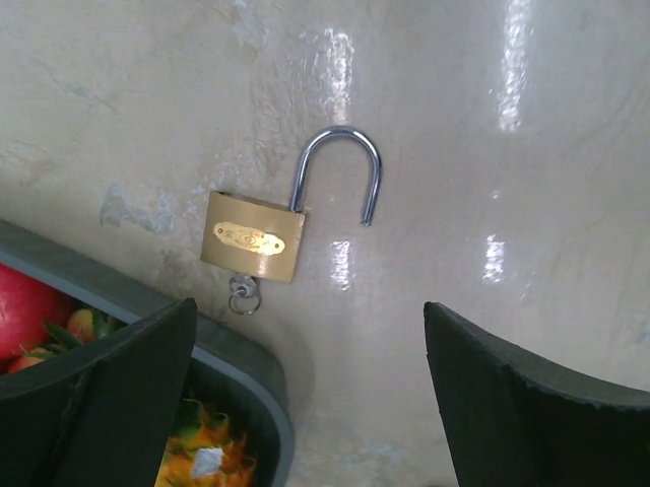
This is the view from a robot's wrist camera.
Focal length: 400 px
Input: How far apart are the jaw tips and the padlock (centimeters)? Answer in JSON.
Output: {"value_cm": 12.8}
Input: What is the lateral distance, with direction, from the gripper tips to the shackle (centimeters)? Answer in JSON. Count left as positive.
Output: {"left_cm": -1.4}
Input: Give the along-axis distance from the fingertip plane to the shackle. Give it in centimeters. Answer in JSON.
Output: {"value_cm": 14.3}
